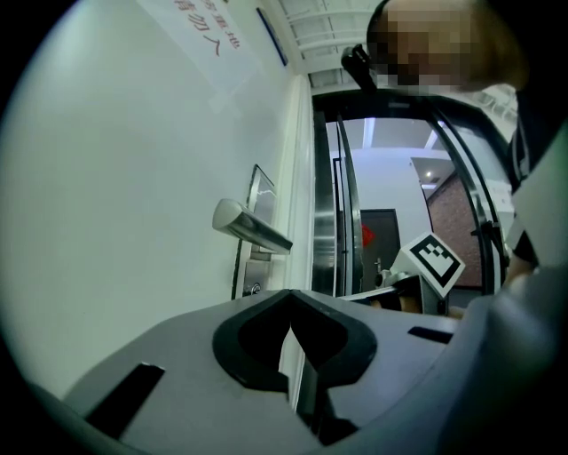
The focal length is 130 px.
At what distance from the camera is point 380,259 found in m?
2.44

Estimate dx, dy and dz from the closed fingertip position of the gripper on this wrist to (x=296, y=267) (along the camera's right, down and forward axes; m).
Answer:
(0.016, 0.033, 0.170)

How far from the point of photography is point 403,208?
2.52 metres

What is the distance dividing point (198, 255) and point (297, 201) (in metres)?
0.24

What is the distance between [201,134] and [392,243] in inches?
133.19

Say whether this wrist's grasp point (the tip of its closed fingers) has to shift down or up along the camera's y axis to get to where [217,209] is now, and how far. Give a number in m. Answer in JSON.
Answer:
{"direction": "up", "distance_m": 0.065}

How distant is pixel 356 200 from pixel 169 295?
673 millimetres

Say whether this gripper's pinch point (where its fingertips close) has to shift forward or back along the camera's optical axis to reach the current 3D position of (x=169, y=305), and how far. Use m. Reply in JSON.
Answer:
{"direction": "back", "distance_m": 0.023}

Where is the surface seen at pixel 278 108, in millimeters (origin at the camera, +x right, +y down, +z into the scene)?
(-21, -328, 301)

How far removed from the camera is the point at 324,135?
780 millimetres

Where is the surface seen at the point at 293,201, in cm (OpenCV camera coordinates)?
(1.7, -5.6, 28.9)

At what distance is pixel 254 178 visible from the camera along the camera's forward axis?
0.688 feet

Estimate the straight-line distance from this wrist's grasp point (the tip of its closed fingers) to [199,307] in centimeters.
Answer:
10.4

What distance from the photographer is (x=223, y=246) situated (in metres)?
0.15

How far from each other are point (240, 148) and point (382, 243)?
319.9cm

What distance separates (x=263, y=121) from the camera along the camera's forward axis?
234mm

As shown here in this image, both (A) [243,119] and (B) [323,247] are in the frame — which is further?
(B) [323,247]

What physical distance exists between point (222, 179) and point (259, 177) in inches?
3.18

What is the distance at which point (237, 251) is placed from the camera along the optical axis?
17.5 centimetres

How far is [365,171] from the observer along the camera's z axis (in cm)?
297.1

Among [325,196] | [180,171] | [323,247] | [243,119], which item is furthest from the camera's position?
[325,196]

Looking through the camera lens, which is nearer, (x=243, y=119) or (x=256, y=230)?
(x=256, y=230)

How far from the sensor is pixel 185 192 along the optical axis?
109mm

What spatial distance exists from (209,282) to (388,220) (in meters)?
3.42

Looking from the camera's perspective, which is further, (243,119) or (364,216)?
(364,216)

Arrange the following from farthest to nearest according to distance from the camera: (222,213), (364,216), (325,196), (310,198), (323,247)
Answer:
(364,216) → (325,196) → (323,247) → (310,198) → (222,213)

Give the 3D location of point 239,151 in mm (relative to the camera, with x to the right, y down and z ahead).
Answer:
(-68, -111, 176)
